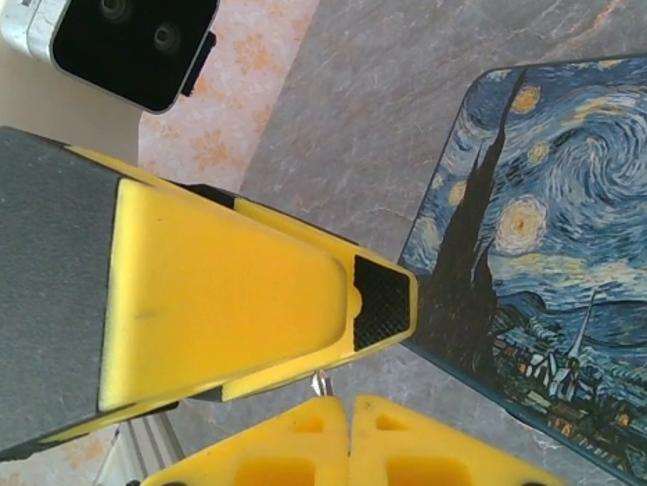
### From the camera, how far is pixel (590, 20)? Tell me briefly.
11.6 inches.

### How far from the camera would you say pixel (582, 450) is? Tell me briefly.
5.9 inches or so.

### In terms of depth, which comes first from the camera: pixel (309, 168) or pixel (480, 31)? Answer in a sentence.
The closer one is pixel (480, 31).

### Pixel (341, 410) or pixel (628, 32), farther from camera? Answer in a sentence.
That's pixel (628, 32).

